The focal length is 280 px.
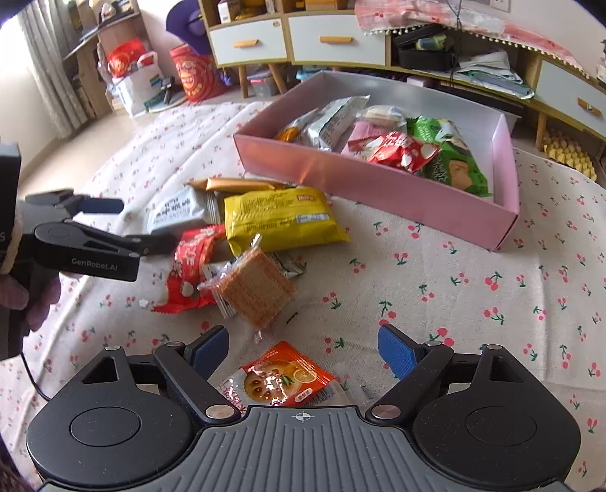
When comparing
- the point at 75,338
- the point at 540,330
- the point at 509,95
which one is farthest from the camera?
the point at 509,95

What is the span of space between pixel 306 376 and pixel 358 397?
0.037 metres

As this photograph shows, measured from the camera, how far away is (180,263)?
0.190m

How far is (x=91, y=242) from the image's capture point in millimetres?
153

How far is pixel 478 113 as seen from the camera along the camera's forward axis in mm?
264

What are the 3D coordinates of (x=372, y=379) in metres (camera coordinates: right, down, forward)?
(0.041, 0.070, 0.154)

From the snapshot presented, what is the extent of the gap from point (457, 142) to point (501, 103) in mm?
863

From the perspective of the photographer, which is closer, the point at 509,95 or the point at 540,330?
the point at 540,330

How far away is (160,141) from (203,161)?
13.4cm

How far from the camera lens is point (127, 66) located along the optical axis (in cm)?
110.3

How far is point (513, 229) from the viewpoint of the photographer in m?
0.202

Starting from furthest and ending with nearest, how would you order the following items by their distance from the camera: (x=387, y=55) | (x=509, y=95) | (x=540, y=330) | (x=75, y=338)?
(x=387, y=55) > (x=509, y=95) > (x=75, y=338) > (x=540, y=330)

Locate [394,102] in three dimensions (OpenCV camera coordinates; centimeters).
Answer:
(11.8, -20.6, 31.2)

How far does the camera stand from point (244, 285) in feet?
0.533

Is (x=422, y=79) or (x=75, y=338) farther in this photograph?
(x=422, y=79)

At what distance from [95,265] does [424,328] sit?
0.219 meters

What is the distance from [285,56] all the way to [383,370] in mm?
1162

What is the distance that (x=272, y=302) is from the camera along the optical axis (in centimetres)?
16.8

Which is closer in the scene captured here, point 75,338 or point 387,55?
point 75,338

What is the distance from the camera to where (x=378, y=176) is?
0.661 ft

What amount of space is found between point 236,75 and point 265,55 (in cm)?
25.7

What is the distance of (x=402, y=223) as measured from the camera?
0.219m

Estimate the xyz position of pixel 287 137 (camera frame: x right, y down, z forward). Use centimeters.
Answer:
(-1.6, -11.7, 25.0)
